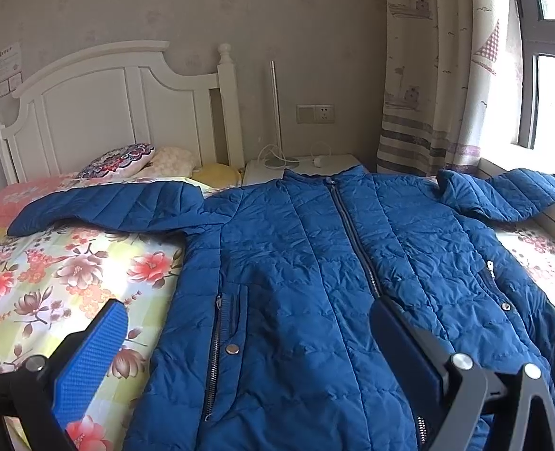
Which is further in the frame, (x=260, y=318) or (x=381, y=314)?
(x=260, y=318)

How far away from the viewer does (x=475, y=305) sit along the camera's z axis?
11.60 inches

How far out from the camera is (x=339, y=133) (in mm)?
1359

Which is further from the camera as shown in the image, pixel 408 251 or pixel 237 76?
pixel 237 76

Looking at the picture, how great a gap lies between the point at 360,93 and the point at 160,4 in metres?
1.050

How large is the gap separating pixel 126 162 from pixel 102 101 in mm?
485

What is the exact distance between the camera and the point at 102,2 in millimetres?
953

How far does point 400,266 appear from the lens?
374 mm

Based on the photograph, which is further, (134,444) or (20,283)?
(20,283)

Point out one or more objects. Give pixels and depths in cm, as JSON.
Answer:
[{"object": "bed", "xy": [27, 281], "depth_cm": 32.3}]

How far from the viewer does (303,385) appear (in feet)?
0.748

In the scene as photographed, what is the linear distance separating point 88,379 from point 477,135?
0.881m

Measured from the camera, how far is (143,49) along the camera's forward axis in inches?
42.32

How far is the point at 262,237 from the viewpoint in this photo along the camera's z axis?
482 mm

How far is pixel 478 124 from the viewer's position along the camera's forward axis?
2.025 ft

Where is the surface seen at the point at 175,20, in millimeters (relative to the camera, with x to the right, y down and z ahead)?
(-448, -950, 1054)

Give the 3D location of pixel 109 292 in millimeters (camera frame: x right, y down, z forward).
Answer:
(-240, 99, 368)

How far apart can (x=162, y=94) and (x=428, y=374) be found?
4.648 ft
